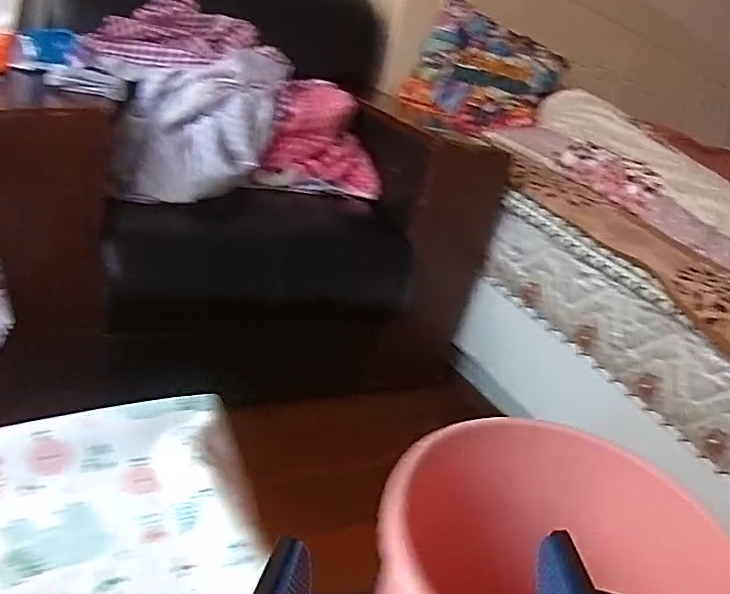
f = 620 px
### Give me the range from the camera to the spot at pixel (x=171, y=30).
1.170 metres

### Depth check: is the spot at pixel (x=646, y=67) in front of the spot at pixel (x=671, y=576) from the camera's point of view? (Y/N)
N

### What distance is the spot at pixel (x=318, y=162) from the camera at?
1.178 metres

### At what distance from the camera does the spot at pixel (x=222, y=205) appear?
1.009 metres

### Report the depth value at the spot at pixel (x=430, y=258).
1.171 metres

